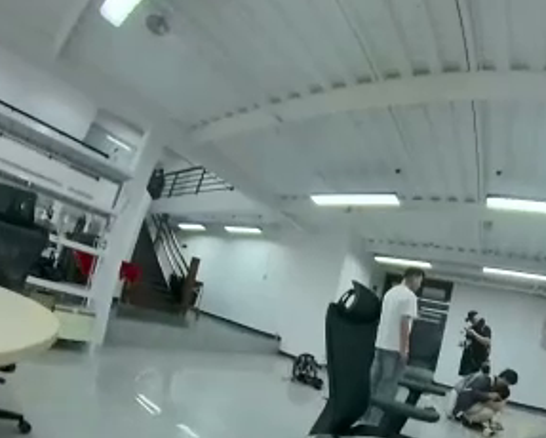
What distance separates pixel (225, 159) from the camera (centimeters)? It's roughly 442.9 cm from the lens.
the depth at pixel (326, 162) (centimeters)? Estimated at 379.4 cm.
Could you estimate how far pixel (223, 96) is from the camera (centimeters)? About 316.5 cm.
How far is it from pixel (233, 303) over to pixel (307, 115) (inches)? About 171.2 in apart.
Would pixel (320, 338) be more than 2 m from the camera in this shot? yes
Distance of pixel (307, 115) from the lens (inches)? The depth is 106.7 in.
